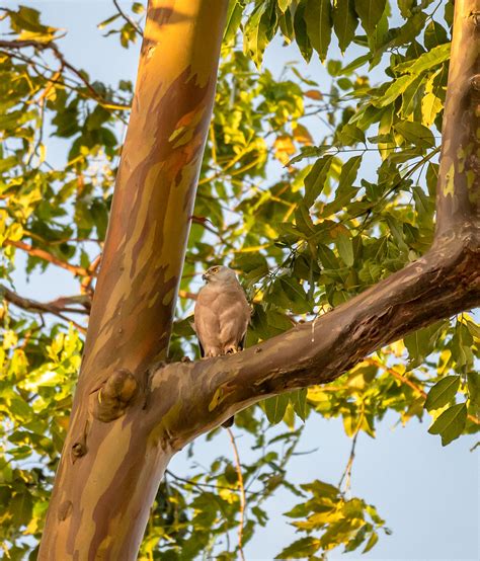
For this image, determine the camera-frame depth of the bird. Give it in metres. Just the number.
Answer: 2.45
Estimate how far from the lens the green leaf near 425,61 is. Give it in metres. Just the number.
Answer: 2.44
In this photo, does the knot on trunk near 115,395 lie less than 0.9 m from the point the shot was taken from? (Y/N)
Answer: N
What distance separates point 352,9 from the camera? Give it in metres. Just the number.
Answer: 2.58
